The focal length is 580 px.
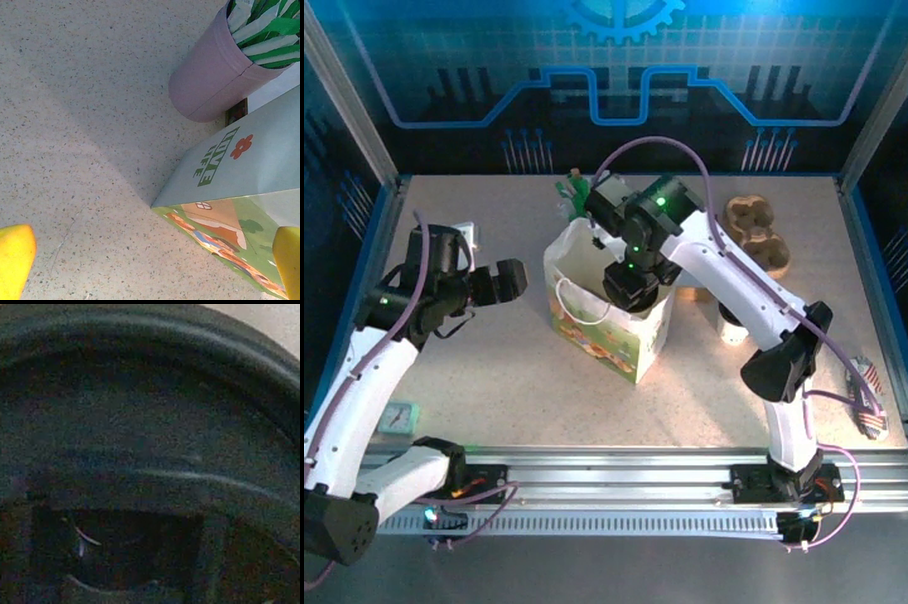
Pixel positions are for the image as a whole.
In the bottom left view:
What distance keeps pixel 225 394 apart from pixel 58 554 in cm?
3.0

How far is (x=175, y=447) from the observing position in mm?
64

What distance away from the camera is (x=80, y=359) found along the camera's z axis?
7.4cm

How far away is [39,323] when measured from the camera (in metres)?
0.070

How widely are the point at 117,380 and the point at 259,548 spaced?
27 millimetres

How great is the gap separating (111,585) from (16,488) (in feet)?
0.065

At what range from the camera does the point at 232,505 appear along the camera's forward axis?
0.065m

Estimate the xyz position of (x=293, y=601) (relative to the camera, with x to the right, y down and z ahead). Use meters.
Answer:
(0.018, 0.019, 0.076)

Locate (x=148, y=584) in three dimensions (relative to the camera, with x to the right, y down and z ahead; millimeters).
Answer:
(0, 17, 75)

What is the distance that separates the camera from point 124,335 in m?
0.071

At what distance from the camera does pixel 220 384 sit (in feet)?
0.252

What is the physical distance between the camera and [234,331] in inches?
2.93

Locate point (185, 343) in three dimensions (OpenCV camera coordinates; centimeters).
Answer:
(0.4, -1.4, 7.3)

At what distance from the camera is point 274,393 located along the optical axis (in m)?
0.078

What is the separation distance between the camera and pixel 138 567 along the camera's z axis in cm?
7.4

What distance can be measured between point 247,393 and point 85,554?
1.17 inches

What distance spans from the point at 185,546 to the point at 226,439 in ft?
0.047
